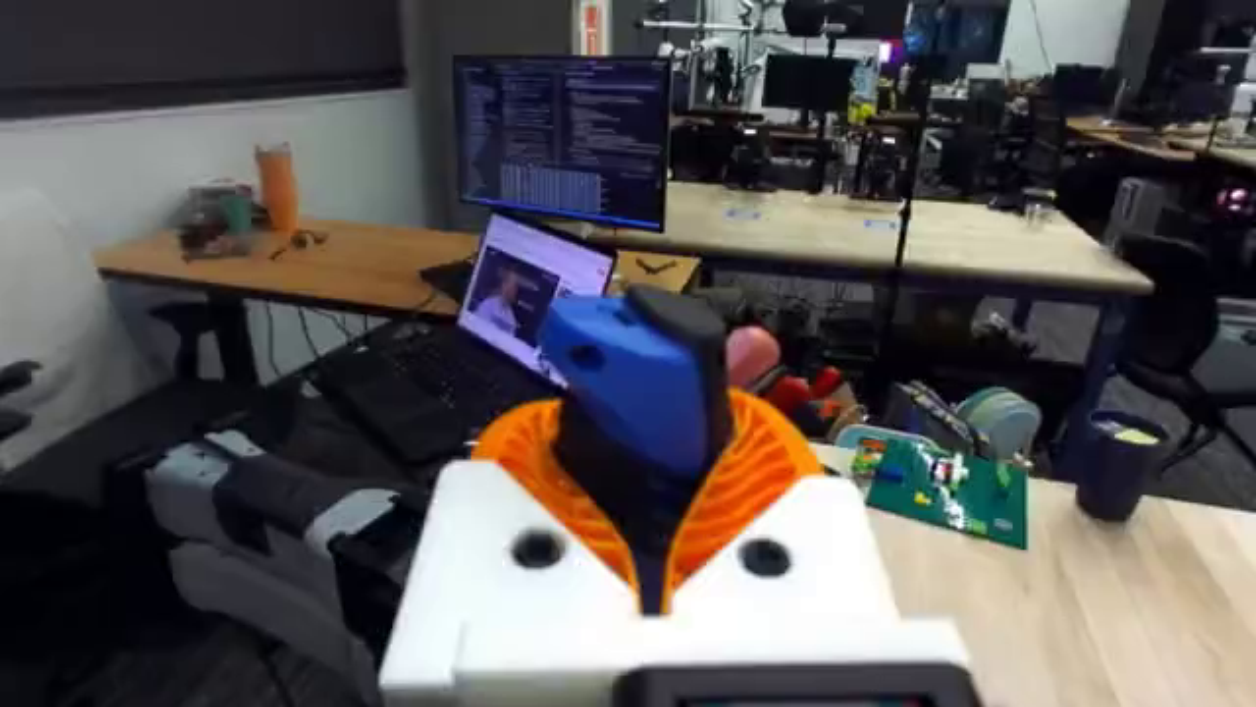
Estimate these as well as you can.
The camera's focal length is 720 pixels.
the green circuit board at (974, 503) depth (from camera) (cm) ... 78
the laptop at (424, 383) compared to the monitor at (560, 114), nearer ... laptop
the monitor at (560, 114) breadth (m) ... 0.35
